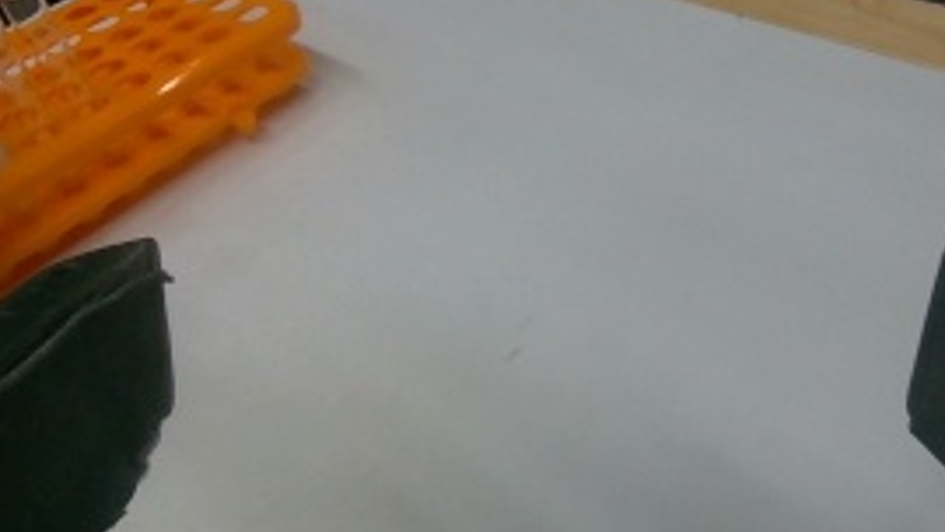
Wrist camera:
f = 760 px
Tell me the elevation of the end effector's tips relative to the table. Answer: 13.3 cm
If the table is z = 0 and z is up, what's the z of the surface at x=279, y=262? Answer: 0.0 cm
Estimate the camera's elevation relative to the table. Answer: 21.7 cm
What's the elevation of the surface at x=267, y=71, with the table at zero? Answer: 2.0 cm
